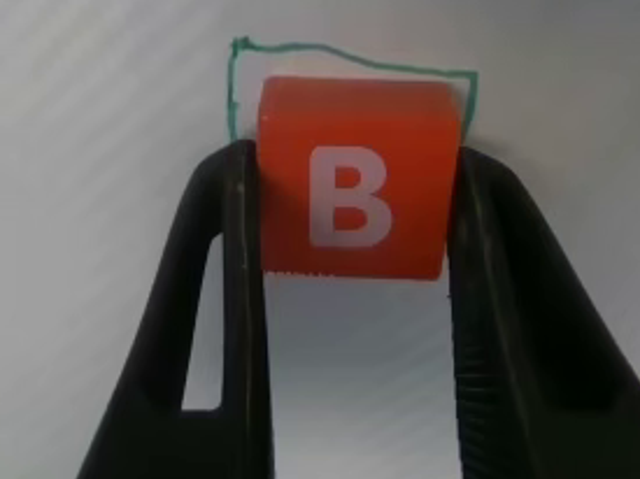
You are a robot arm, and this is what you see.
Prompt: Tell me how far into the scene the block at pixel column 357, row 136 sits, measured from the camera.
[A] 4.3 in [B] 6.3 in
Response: A

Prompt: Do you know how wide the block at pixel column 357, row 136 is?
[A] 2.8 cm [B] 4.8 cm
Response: A

